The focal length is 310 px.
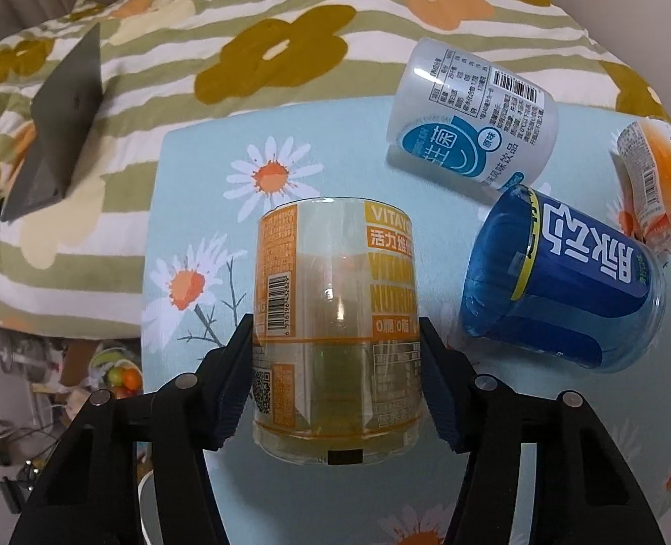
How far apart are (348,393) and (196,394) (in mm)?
40

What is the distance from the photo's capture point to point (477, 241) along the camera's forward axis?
0.453ft

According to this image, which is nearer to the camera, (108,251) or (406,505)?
(406,505)

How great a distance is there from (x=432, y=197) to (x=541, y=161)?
0.06m

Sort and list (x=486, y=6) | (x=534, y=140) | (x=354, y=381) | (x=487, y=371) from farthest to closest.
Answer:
1. (x=486, y=6)
2. (x=487, y=371)
3. (x=534, y=140)
4. (x=354, y=381)

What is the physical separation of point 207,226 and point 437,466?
0.548 feet

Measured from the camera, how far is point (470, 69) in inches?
4.12

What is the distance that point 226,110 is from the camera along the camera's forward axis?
398mm

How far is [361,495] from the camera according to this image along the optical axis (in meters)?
0.12

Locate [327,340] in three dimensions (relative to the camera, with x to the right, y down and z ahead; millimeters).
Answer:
(-2, 18, 83)

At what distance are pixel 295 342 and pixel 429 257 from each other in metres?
0.09

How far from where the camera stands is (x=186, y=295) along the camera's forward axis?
14.5 cm

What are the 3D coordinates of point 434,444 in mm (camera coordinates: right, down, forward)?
(46, 82, 125)

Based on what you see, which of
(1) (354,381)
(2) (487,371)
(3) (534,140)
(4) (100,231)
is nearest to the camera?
(1) (354,381)

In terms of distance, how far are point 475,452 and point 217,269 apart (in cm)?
13.5

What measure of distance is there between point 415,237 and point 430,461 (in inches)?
4.37

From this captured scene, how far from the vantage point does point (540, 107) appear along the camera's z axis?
0.330 feet

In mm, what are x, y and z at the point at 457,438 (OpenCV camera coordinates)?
(30, 43, 67)

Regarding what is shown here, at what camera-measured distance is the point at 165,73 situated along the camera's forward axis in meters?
0.44

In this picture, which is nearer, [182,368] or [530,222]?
[530,222]

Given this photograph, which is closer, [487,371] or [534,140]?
[534,140]

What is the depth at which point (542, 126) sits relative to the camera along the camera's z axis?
0.10 m

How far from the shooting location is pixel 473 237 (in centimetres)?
14.9
